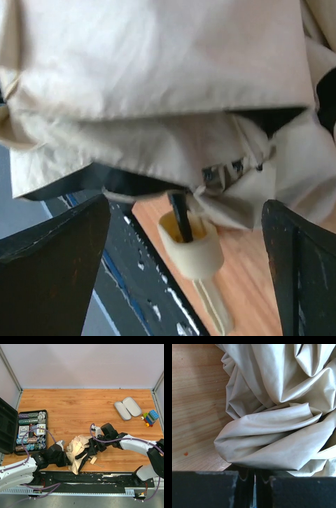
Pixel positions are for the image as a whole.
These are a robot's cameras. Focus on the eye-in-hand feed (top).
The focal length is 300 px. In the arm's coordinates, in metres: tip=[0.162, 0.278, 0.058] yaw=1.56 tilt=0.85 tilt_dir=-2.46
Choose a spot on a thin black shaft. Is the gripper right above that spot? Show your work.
Thin black shaft: at (179, 210)
Where the gripper would land: (203, 193)
Error right in the image: about -0.011 m
Error up in the image: about -0.010 m
Image right, in the arm's axes = (cos(yaw), sin(yaw)) = (cos(1.56), sin(1.56)) = (0.011, 1.000)
Image up, in the arm's axes = (-sin(yaw), cos(yaw)) = (-1.000, 0.011)
Move = error right * image right + error up * image up = -0.011 * (0.011, 1.000) + (-0.010) * (-1.000, 0.011) = (0.010, -0.011) m
New position = tip + move = (0.162, 0.278) + (0.010, -0.011) = (0.172, 0.267) m
Distance to move = sqrt(0.010^2 + (-0.011)^2) = 0.015 m
Lined up (within 0.02 m)? 0.015 < 0.02, so yes
